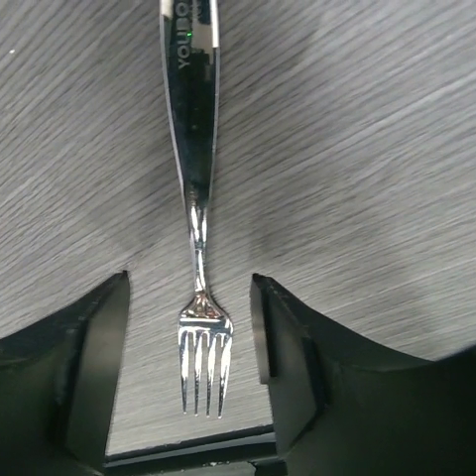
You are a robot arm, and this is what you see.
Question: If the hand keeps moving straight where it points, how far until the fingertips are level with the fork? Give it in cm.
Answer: 3 cm

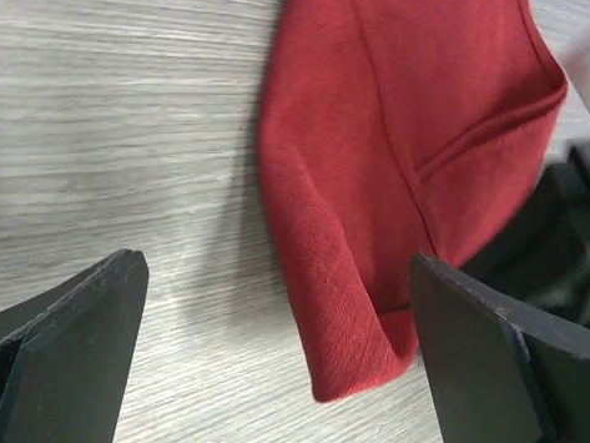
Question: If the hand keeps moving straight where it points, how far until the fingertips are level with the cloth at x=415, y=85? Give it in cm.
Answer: 15 cm

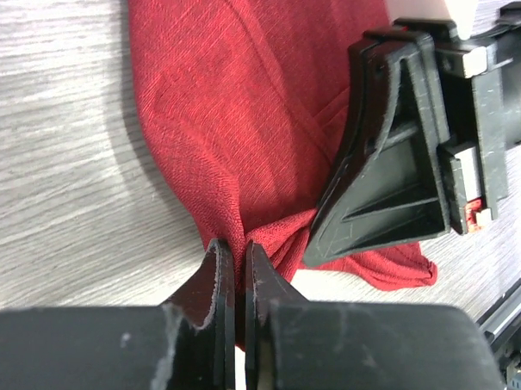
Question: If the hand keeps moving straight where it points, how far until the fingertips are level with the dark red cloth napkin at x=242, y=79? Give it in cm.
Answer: 9 cm

